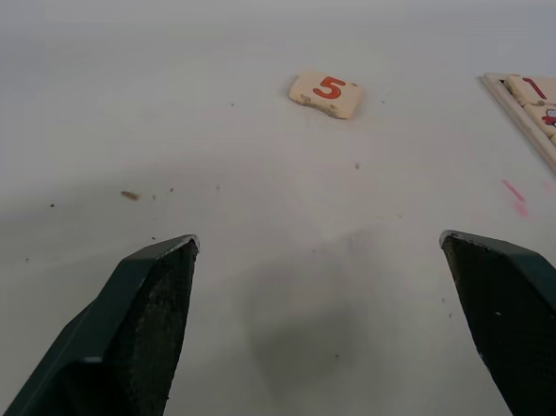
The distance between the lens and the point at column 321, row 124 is eighteen centimetres.
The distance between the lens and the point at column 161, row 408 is seven centimetres.
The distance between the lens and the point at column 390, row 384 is eleven centimetres.
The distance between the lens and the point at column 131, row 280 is seven centimetres.
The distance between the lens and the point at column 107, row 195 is fourteen centimetres.
